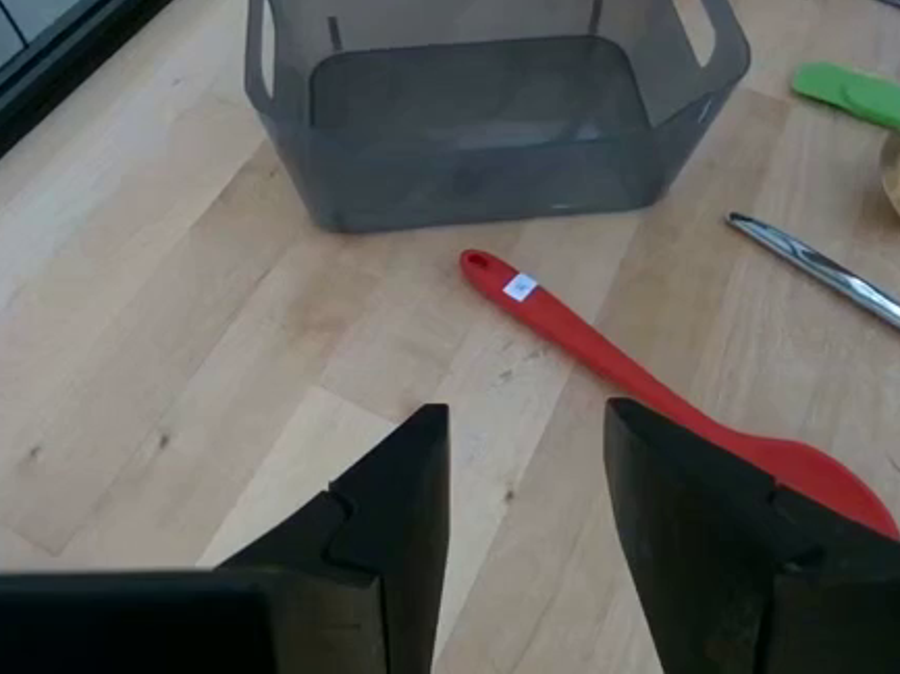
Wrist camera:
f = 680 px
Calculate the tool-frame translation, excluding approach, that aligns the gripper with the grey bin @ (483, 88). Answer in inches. 0.1 inches to the right / 1.7 inches up.
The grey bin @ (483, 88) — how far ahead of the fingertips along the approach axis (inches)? Approx. 11.0 inches.
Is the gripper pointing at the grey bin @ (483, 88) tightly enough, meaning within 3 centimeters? No.
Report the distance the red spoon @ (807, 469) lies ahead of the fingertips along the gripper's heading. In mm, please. Approx. 118 millimeters.
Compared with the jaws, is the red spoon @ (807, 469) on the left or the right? Right.
